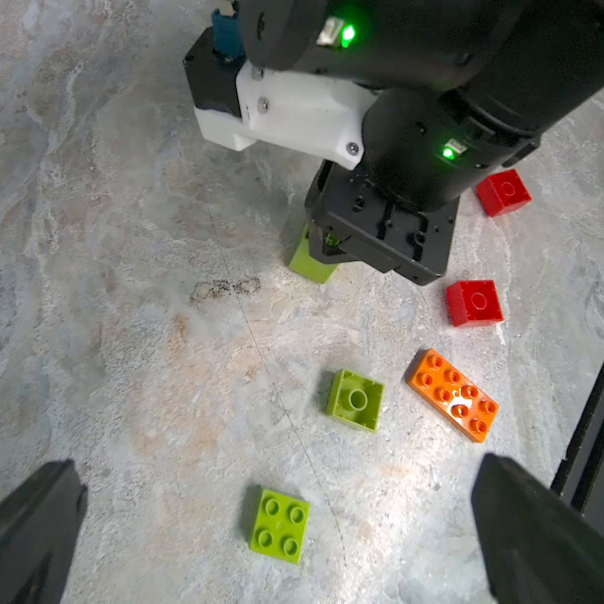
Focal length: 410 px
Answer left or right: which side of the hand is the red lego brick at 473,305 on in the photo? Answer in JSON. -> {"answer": "right"}
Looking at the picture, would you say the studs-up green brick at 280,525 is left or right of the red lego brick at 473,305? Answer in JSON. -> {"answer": "left"}
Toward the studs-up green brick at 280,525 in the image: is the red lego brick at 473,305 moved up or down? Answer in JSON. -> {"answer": "down"}
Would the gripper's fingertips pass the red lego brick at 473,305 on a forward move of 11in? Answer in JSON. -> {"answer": true}
